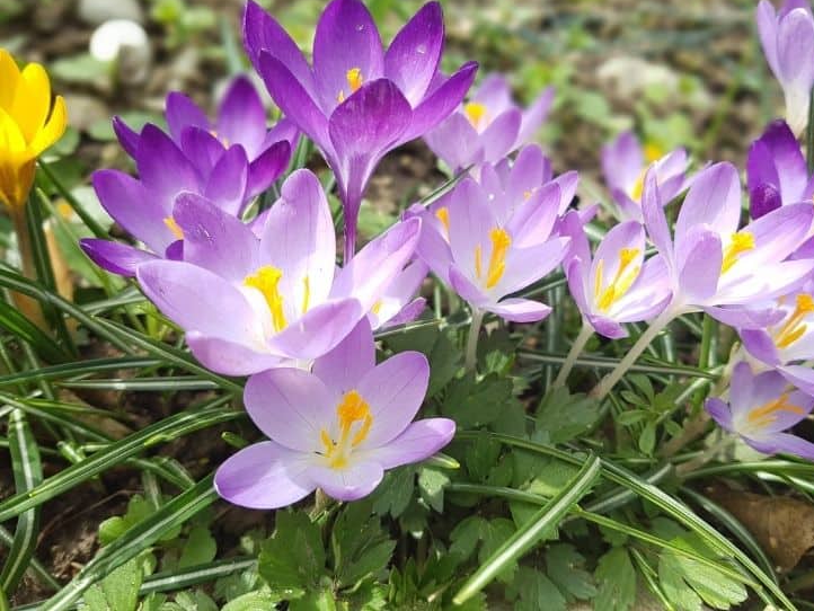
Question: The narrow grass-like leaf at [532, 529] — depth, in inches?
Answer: 10.3 in

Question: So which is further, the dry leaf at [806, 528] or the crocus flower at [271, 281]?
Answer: the dry leaf

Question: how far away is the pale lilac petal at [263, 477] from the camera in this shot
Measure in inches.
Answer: 9.9 in

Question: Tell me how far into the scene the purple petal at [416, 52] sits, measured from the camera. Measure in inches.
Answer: 10.9 in

